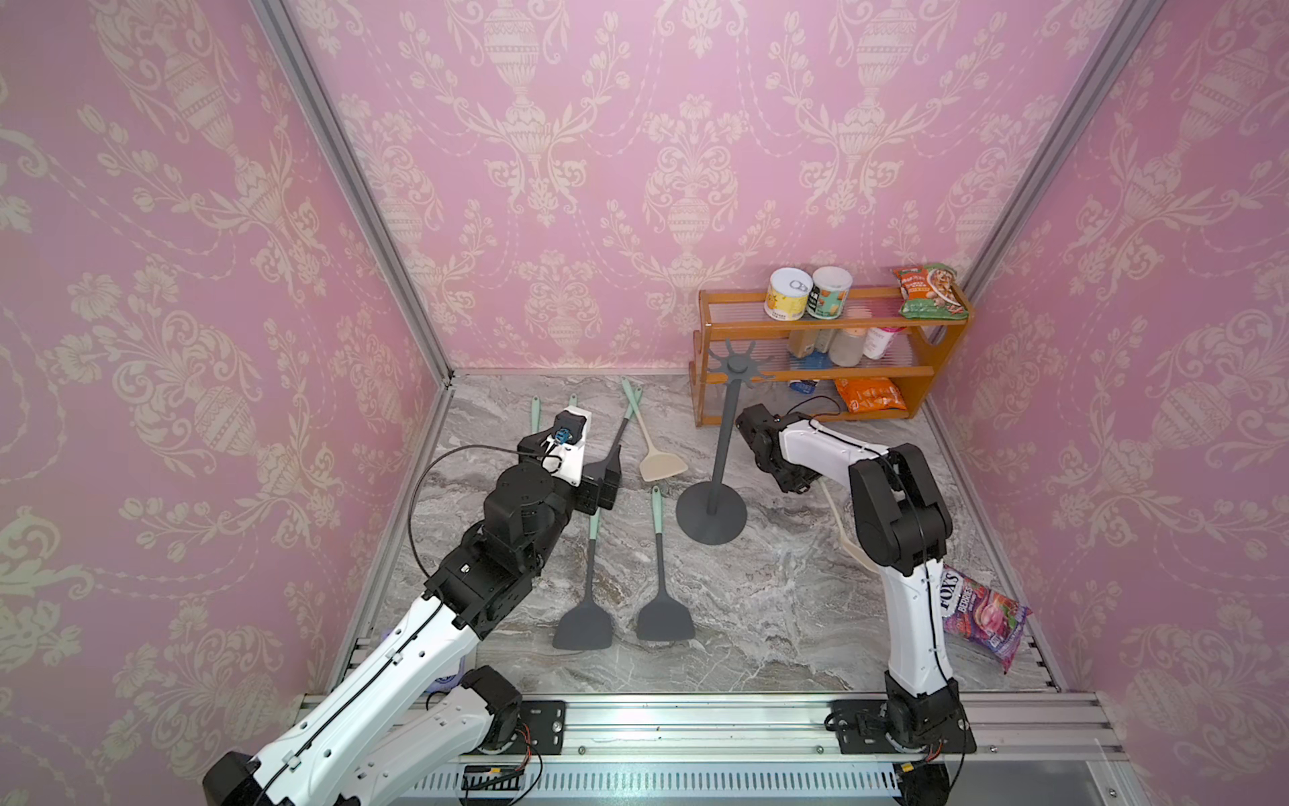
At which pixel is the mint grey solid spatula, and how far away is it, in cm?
(667, 618), 83.5 cm
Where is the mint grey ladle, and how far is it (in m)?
(587, 625), 0.855 m
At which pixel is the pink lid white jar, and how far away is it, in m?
(847, 346), 1.007 m
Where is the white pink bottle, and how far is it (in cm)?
(879, 338), 98.5 cm
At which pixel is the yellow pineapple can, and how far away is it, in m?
(786, 299), 0.874 m
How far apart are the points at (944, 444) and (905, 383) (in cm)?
16.7
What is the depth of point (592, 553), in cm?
92.4
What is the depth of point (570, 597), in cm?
88.4
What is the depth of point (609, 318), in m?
1.142
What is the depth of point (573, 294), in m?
1.089
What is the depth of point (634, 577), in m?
0.907
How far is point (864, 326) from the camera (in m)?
0.978
